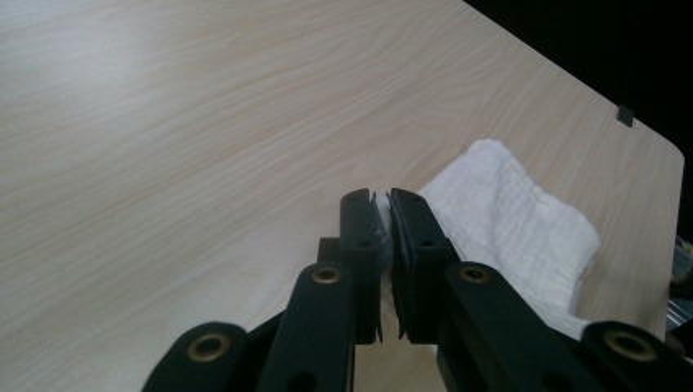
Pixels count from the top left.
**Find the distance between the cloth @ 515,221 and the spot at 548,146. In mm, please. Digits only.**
142

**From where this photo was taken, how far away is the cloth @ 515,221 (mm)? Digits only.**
279

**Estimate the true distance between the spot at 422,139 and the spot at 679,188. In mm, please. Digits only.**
323

